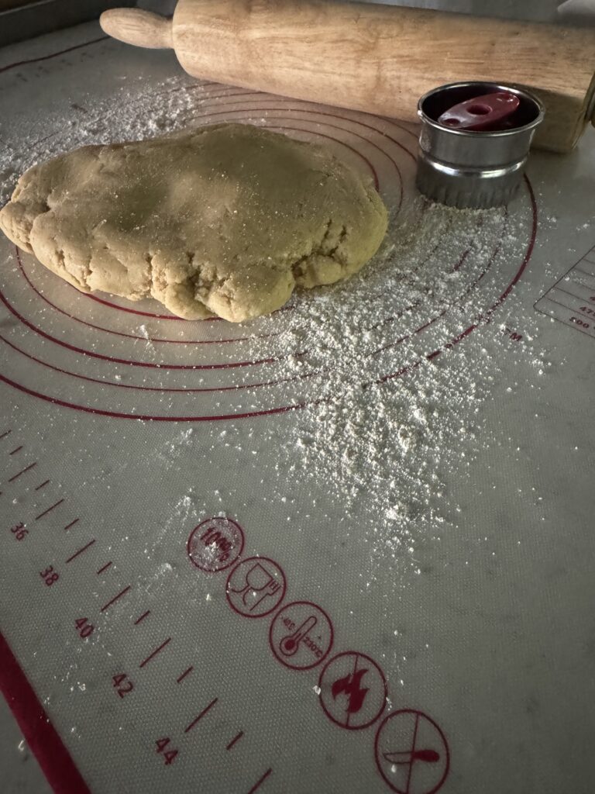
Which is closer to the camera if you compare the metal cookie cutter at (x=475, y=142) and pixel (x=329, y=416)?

pixel (x=329, y=416)

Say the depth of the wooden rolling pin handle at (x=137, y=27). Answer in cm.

57.2

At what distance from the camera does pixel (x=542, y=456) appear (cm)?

33.9

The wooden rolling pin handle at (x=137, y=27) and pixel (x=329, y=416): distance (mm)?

363

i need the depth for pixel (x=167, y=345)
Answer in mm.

391

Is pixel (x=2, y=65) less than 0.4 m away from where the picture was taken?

No.

